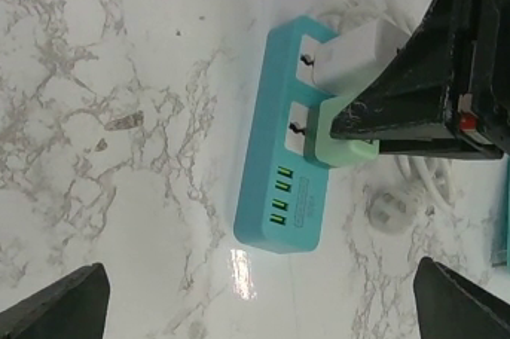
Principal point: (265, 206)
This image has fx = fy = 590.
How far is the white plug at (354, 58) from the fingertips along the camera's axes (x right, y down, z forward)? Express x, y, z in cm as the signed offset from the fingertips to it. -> (5.8, -11.1, 21.8)
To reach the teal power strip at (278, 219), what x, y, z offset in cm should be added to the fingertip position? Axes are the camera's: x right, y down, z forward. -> (1.0, -1.0, 22.1)
